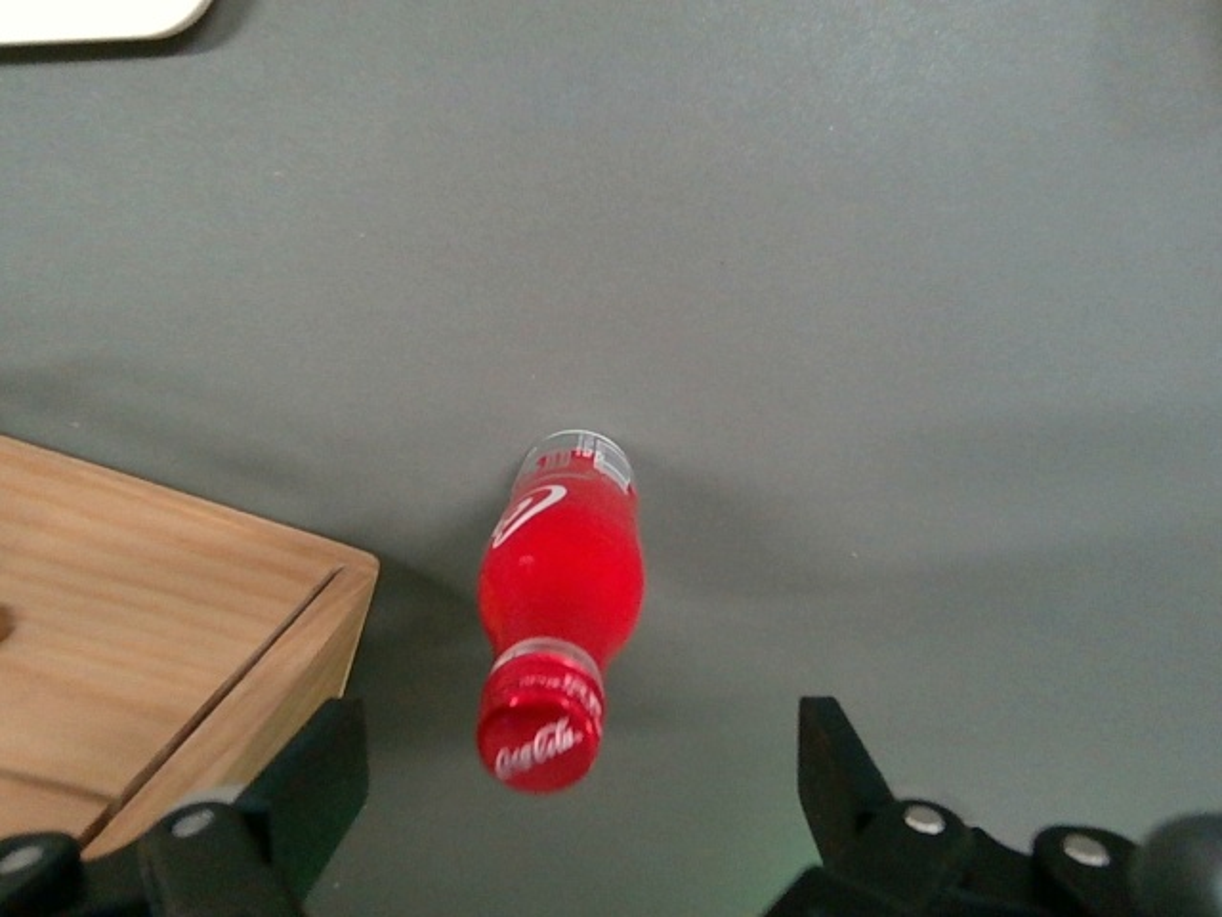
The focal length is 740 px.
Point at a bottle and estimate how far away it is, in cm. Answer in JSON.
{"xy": [562, 574], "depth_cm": 19.6}
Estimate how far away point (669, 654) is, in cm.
36.3
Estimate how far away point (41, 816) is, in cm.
16.1
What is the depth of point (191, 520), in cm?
30.2
